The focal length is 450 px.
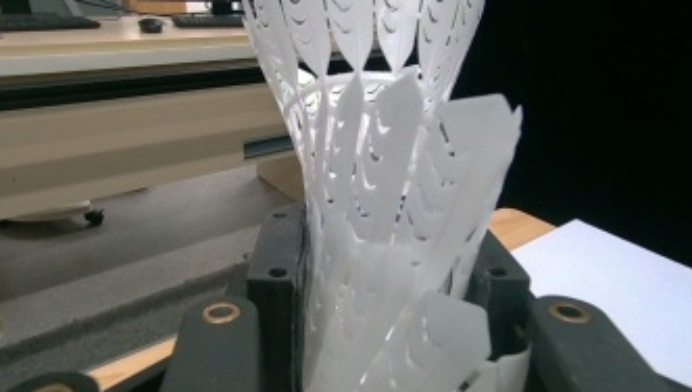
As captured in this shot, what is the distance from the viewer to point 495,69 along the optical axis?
1499 mm

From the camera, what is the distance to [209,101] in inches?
52.91

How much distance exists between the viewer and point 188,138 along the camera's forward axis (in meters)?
1.348

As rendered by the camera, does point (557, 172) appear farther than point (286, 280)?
Yes

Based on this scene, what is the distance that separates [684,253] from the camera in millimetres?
1138

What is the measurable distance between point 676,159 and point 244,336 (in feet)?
4.354

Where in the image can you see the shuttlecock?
(388, 153)

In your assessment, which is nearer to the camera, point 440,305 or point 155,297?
point 440,305

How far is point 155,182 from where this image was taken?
1.337 m

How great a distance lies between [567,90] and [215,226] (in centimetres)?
129.3

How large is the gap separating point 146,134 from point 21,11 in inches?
23.50

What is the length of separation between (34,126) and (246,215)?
0.891 meters

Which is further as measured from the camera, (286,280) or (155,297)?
(155,297)

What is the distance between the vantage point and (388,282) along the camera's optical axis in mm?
75

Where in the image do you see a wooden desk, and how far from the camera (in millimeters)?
(65, 121), 1117 millimeters

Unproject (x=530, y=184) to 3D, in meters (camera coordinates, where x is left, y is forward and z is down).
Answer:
(-0.585, 1.478, -0.035)

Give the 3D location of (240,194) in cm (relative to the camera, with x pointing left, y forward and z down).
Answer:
(47.5, 200.7, -0.3)

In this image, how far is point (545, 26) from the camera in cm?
136.1

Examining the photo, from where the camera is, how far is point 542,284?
1.658 ft
